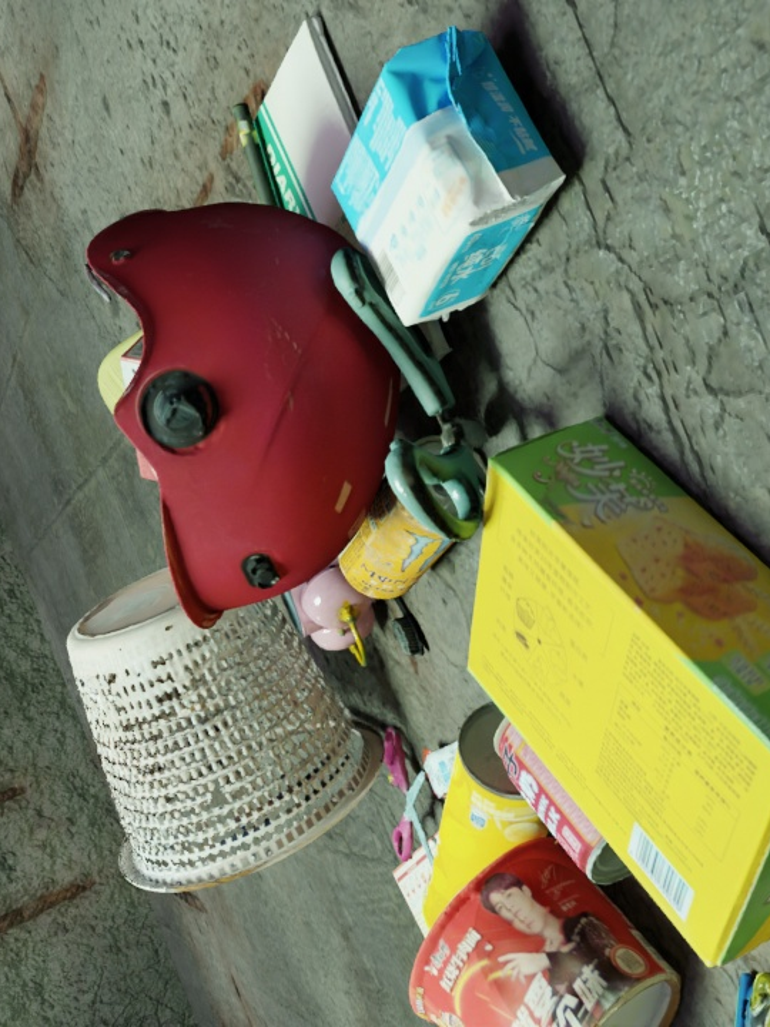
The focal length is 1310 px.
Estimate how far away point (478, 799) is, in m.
0.81
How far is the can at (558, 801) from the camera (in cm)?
70.7
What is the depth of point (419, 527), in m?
0.78
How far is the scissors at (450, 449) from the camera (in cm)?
66.5
